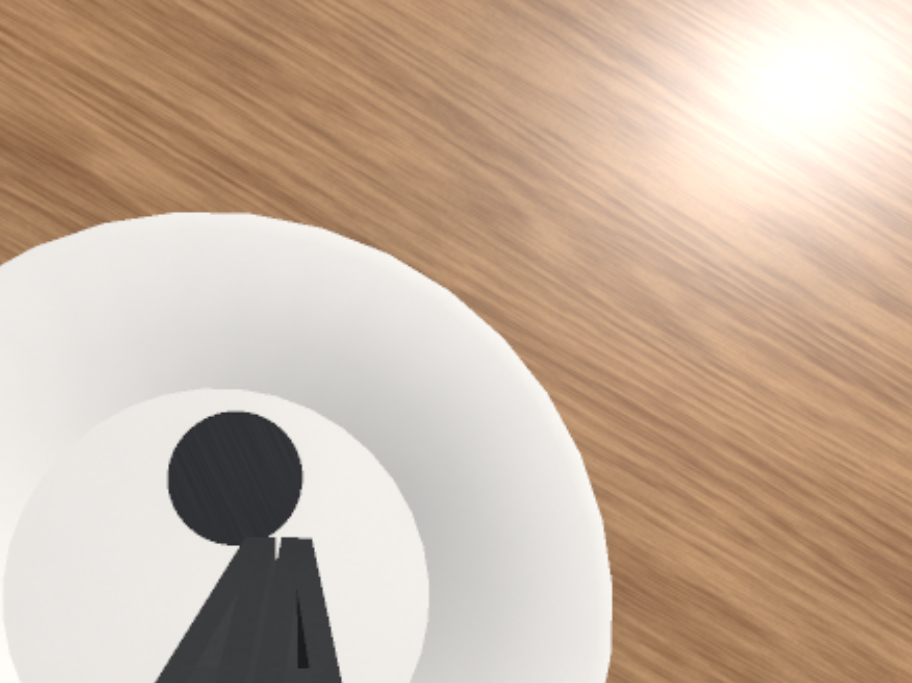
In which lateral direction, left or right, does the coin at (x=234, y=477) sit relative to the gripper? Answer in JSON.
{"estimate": "left"}
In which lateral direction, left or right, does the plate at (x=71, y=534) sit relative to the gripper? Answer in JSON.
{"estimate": "left"}
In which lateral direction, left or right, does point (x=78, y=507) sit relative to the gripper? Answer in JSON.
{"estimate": "left"}
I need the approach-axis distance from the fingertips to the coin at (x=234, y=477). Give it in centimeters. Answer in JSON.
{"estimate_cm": 4.8}
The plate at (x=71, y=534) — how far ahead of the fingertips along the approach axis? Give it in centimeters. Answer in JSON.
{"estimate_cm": 4.5}
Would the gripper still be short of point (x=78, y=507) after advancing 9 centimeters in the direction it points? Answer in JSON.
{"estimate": false}
